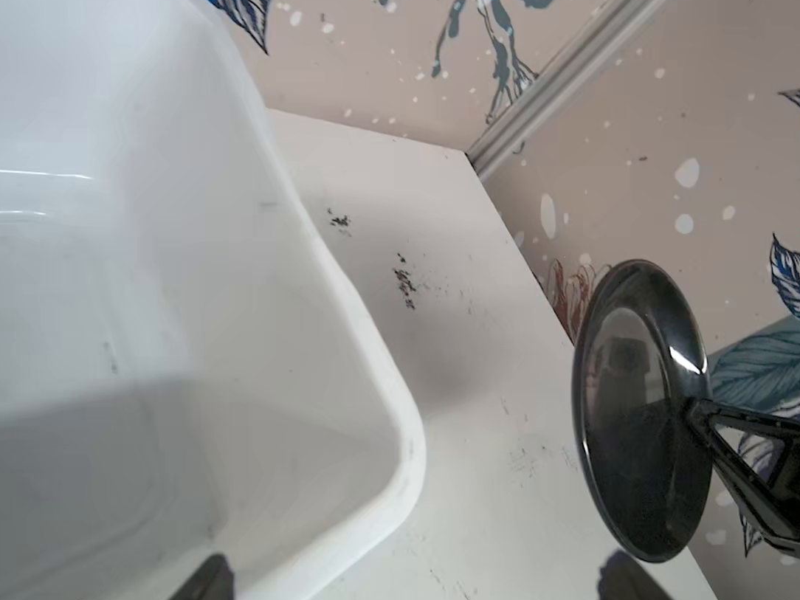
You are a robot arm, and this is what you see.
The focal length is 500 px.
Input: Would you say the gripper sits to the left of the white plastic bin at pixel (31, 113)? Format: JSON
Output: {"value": false}
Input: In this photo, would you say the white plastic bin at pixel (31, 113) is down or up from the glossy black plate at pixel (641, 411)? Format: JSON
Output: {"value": "up"}
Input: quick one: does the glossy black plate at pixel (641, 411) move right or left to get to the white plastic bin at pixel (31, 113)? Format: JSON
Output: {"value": "left"}
